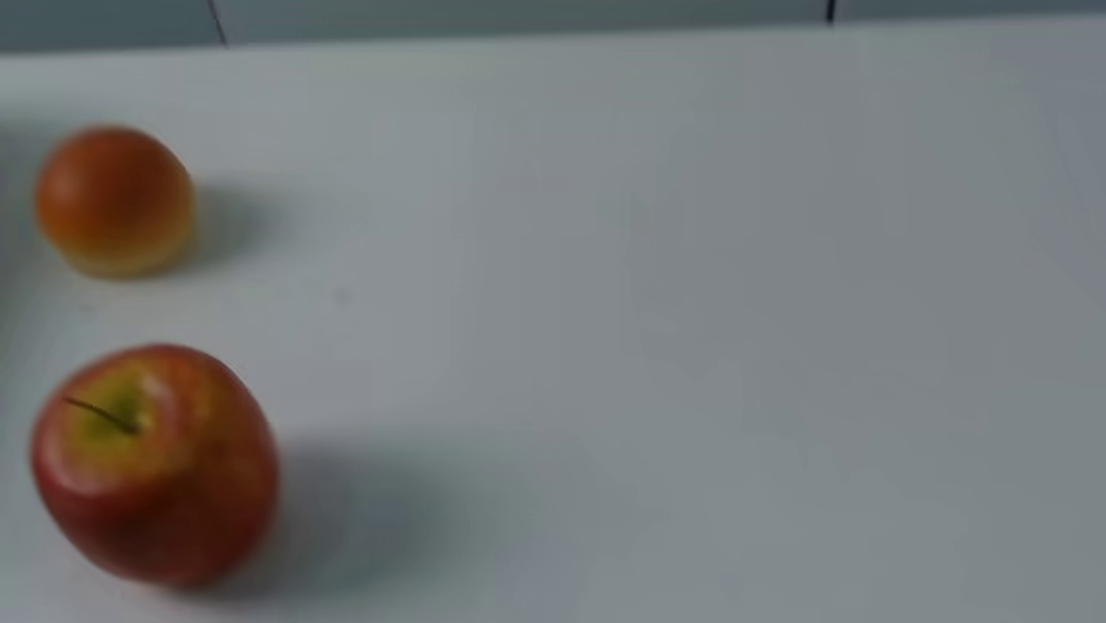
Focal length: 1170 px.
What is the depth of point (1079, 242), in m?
0.519
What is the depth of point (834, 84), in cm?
58.4
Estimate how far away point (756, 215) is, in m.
0.533
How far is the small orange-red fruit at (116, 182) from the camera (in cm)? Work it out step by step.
Physical size ≈ 6.3 cm
Opposite edges: (116, 126), (116, 277)
Size in pixels = 277 − 126 = 151 px
Distance = focal length × physical size / size in pixels = 1170 × 6.3 / 151 = 48.8 cm
